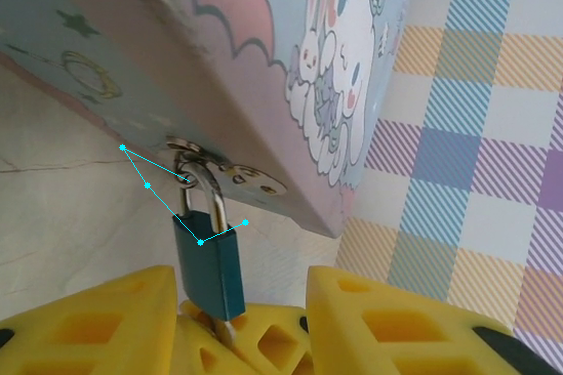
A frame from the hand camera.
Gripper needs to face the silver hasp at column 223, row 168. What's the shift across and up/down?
0.005 metres to the left and 0.014 metres up
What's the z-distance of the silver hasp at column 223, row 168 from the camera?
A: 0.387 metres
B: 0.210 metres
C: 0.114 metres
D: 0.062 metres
C
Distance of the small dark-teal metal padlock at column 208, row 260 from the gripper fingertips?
0.016 metres
